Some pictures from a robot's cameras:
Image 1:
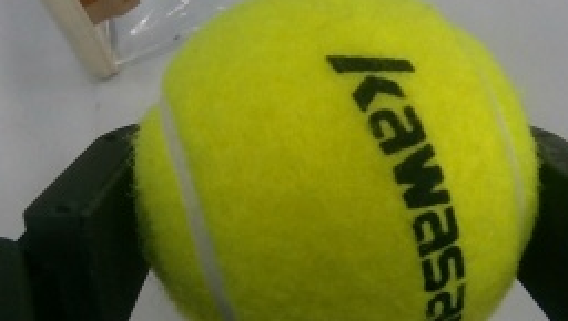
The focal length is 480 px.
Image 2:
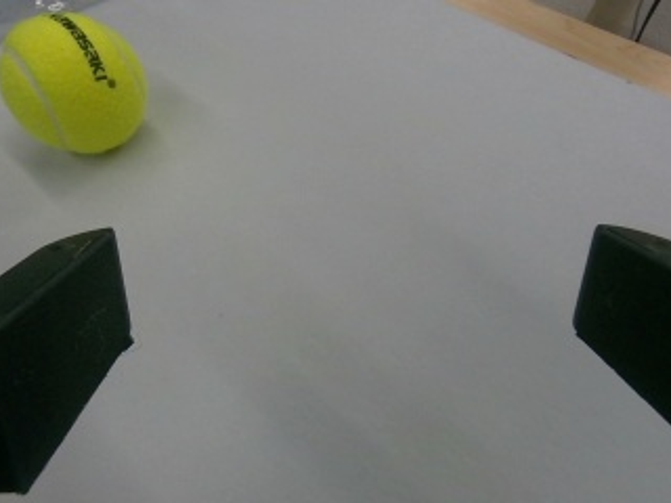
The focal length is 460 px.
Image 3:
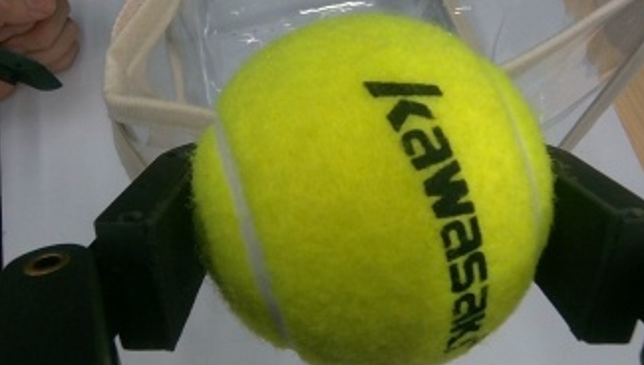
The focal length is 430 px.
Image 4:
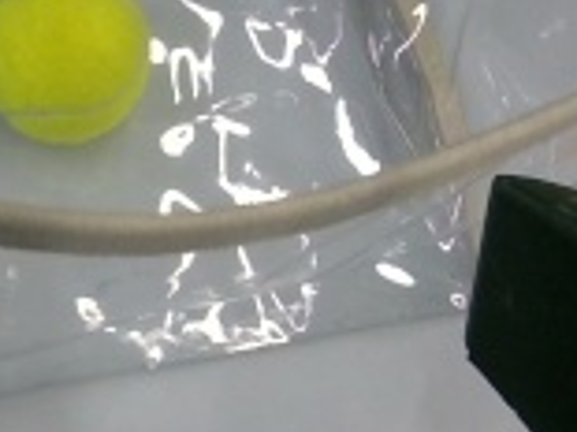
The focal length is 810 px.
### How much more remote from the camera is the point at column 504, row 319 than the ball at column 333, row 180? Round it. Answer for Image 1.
About 10 centimeters.

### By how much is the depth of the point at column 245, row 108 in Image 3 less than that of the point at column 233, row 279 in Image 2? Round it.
14 centimeters.

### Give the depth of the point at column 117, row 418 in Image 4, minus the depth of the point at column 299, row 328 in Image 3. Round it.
24 centimeters.

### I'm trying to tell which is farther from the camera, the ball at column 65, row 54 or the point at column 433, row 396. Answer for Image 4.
The point at column 433, row 396.

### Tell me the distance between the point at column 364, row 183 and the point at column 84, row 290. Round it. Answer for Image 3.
About 4 centimeters.

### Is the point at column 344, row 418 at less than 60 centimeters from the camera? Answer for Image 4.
Yep.

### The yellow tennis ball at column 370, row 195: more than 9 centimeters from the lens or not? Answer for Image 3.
Nope.

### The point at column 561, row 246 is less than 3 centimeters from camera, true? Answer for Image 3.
Nope.

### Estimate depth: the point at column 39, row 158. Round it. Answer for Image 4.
About 32 centimeters.

